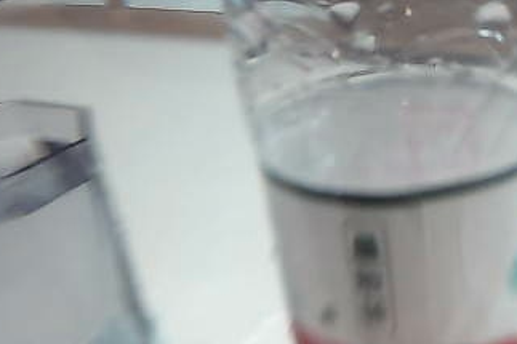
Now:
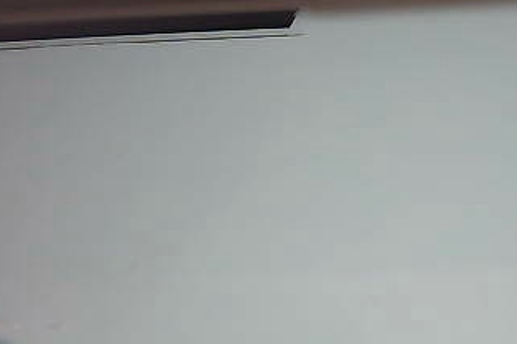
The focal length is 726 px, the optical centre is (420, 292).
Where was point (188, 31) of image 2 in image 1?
out of view
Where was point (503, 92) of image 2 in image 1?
out of view
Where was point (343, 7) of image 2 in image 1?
out of view
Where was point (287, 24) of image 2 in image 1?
out of view
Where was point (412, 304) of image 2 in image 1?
out of view
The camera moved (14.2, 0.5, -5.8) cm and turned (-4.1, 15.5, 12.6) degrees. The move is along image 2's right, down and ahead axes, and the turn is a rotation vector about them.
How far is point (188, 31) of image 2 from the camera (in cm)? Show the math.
In image 1: out of view, so can't triangulate
Depth: about 63.9 cm
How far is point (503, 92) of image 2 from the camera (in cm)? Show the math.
In image 1: out of view, so can't triangulate
Depth: about 48.8 cm
